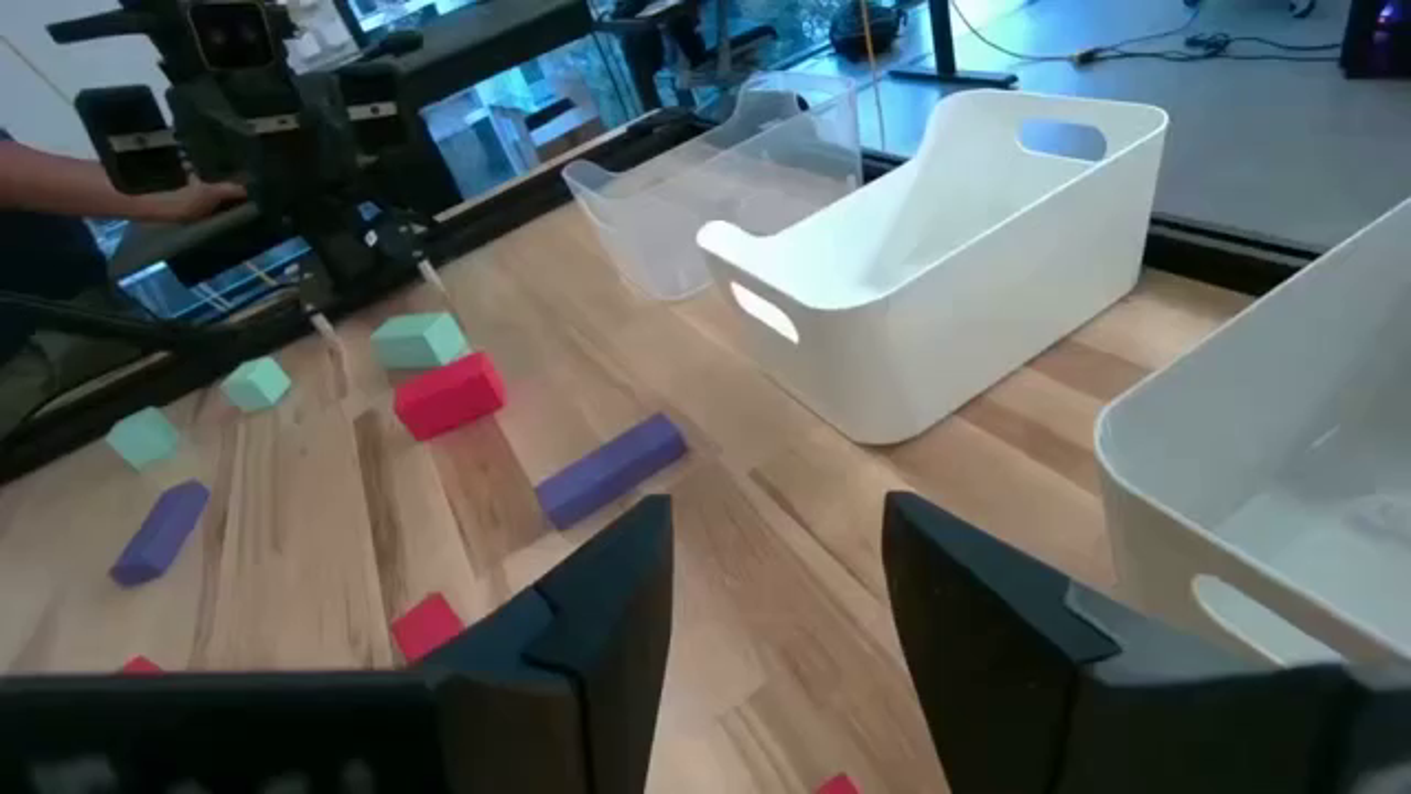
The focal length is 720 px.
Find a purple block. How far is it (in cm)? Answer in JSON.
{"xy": [644, 451], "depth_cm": 35.5}
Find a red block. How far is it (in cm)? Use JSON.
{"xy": [453, 393], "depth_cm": 44.0}
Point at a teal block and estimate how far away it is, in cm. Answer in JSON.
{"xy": [144, 440], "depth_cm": 54.3}
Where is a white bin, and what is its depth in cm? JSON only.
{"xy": [909, 294], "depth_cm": 27.2}
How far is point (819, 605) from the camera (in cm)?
26.9
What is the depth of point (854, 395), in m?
0.307
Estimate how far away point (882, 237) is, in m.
0.426
